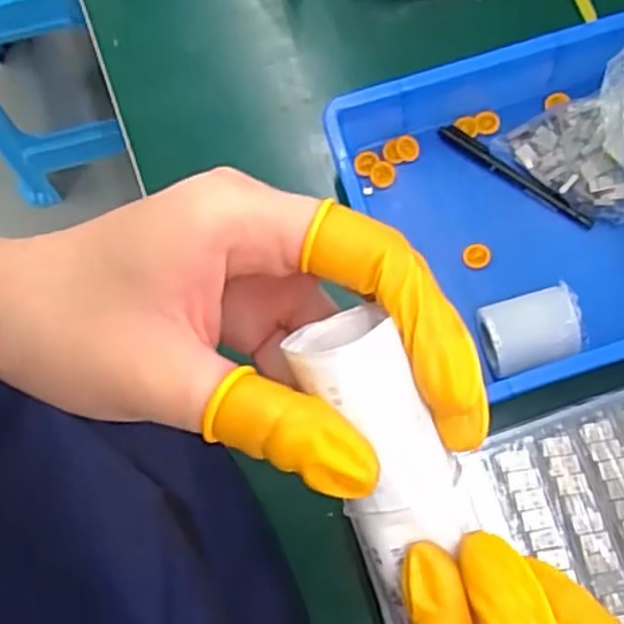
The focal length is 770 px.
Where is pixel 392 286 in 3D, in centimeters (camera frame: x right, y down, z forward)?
(1.9, -0.6, 18.0)

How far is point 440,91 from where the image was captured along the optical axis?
1.894ft

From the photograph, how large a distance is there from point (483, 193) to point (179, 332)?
1.469ft

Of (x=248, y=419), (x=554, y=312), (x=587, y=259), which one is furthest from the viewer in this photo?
(x=587, y=259)

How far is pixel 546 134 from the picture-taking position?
58.0 centimetres

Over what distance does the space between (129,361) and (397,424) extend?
0.065m

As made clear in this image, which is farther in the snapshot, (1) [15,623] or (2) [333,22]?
(2) [333,22]

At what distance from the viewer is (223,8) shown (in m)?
0.696

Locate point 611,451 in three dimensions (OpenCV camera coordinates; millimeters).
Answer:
(186, 87, 465)

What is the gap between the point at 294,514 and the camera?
0.550m

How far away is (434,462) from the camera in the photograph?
0.616 ft

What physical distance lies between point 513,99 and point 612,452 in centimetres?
29.6

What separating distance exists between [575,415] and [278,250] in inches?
13.79

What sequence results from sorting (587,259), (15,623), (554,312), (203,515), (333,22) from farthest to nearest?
(333,22) > (587,259) > (554,312) > (203,515) > (15,623)

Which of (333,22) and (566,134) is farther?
(333,22)

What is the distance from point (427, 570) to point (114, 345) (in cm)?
9.2

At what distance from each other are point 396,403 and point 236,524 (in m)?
0.326

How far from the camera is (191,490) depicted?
43.1 cm

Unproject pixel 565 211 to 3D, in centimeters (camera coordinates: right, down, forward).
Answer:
(19.5, -7.7, 58.0)

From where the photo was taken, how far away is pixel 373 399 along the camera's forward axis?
0.593 feet

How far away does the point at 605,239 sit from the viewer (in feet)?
1.877

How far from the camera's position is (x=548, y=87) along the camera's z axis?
600 mm

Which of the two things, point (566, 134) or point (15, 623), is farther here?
point (566, 134)
